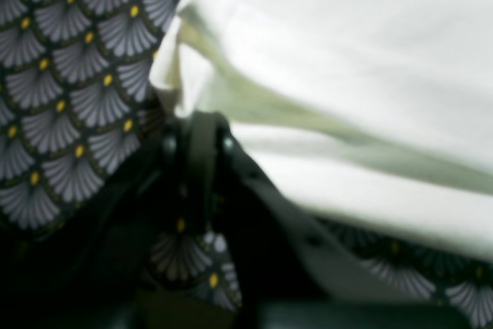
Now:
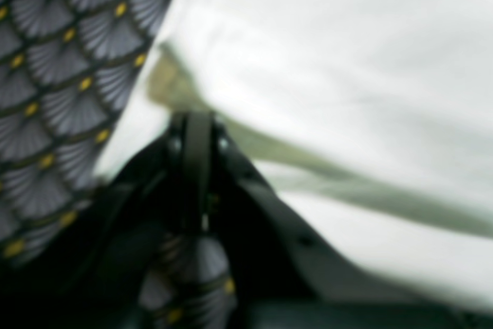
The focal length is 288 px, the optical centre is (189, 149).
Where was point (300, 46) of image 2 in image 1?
[307, 26]
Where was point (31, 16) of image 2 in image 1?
[54, 21]
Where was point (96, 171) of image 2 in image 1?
hidden
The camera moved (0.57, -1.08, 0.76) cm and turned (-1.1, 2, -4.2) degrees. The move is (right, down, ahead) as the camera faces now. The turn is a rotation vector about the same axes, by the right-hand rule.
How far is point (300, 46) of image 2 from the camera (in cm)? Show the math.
In image 1: (307, 26)
Lens distortion: small
Corrected for the turn = (307, 26) rotated by (1.1, -2, 4.2) degrees = (305, 30)
Disparity in y = 30 − 46 = -16 px
Pixels from centre = 30 − 149 = -119 px
Depth = (focal length × move down − pixels from centre × move ahead) ÷ disparity = (288 × (-1.08) − (-119) × 0.76) ÷ (-16) = (-311.04 − (-90.44)) ÷ (-16) = -220.6 ÷ (-16) = 13.8 cm
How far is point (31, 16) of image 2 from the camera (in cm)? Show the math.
In image 1: (54, 21)
Lens distortion: small
Corrected for the turn = (54, 21) rotated by (1.1, -2, 4.2) degrees = (50, 2)
Disparity in x = 50 − 31 = 19 px
Pixels from centre = 50 − 189 = -139 px
Depth = (focal length × move right − pixels from centre × move ahead) ÷ disparity = (288 × 0.57 − (-139) × 0.76) ÷ 19 = (164.16 − (-105.64)) ÷ 19 = 269.8 ÷ 19 = 14.2 cm
